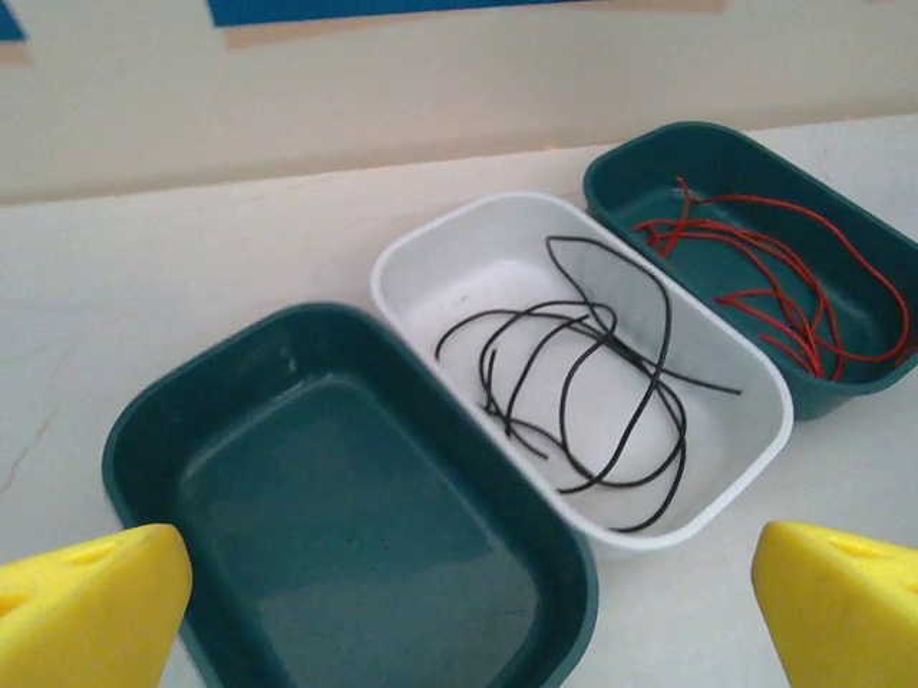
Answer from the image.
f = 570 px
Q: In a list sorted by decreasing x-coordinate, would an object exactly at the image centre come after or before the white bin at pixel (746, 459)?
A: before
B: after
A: B
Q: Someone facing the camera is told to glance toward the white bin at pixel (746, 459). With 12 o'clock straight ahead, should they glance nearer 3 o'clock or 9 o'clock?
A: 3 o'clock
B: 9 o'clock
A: B
